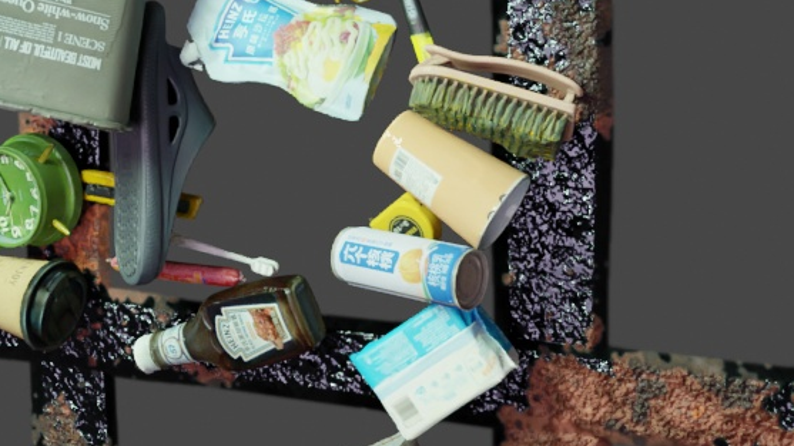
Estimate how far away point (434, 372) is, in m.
1.134
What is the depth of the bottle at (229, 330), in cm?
126.2
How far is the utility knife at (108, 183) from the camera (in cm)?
130.3
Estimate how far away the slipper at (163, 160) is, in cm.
124.9
